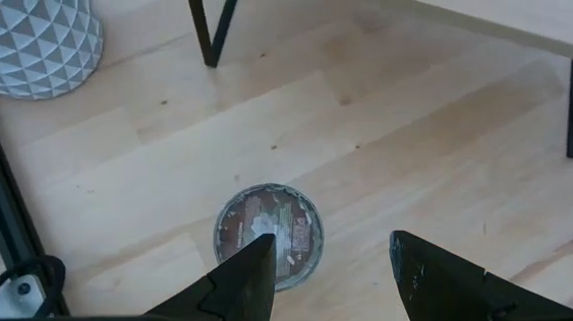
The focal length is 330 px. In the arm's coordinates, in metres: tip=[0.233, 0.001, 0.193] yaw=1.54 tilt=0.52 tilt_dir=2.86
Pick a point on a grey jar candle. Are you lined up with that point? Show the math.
Grey jar candle: at (296, 232)
Where the gripper would land: (291, 240)
Error right in the image ≈ 0.004 m
Error up in the image ≈ 0.005 m
Image right, in the arm's axes = (cos(yaw), sin(yaw)) = (cos(1.54), sin(1.54)) = (0.031, 1.000)
Image up, in the arm's axes = (-sin(yaw), cos(yaw)) = (-1.000, 0.031)
Move = error right × image right + error up × image up = 0.004 × (0.031, 1.000) + 0.005 × (-1.000, 0.031) = (-0.005, 0.004) m
New position = tip + move = (0.233, 0.001) + (-0.005, 0.004) = (0.228, 0.005) m
Distance to move = √((-0.005)² + 0.004²) = 0.006 m
Lined up (within 0.02 m)? 0.006 < 0.02, so yes
